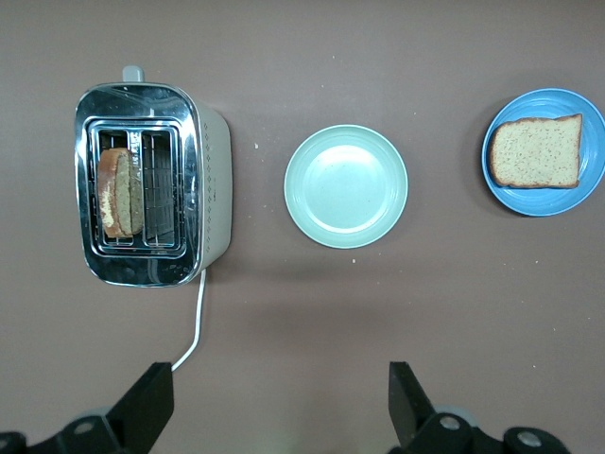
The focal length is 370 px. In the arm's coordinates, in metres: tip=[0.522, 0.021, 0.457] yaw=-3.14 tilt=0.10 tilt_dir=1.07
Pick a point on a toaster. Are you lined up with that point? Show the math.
Toaster: at (177, 141)
Spot straight below the gripper: (312, 221)
Gap right in the picture ≈ -0.152 m
Gap up in the picture ≈ 0.122 m
Picture right, in the arm's axes = (cos(yaw), sin(yaw)) = (cos(-3.14), sin(-3.14)) = (-1.000, -0.002)
Picture up, in the arm's axes = (-sin(yaw), cos(yaw)) = (0.002, -1.000)
Move = gap right × picture right + gap up × picture up = -0.152 × (-1.000, -0.002) + 0.122 × (0.002, -1.000) = (0.152, -0.122) m
New position = tip + move = (0.522, 0.021) + (0.152, -0.122) = (0.674, -0.101) m
Length of the move = √(0.152² + (-0.122)²) = 0.195 m
Lined up (within 0.02 m)? 0.195 ≥ 0.02, so no
